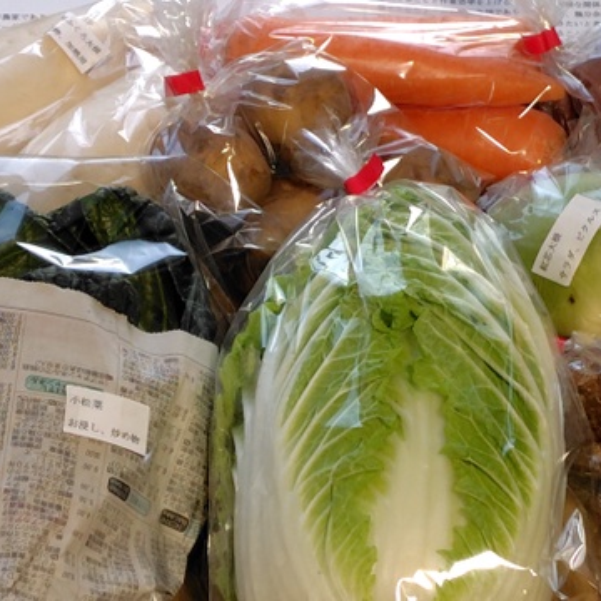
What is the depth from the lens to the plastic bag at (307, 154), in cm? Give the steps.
Edge pixels: (213, 309), (479, 179)
True size parallel to the image plane ≈ 15.0 cm
Apparent size = √((479 - 213)² + (309 - 179)²) = 296 px
Focal length ≈ 530 px
Distance = focal length · true size / apparent size = 530 · 15.0 / 296 = 26.9 cm
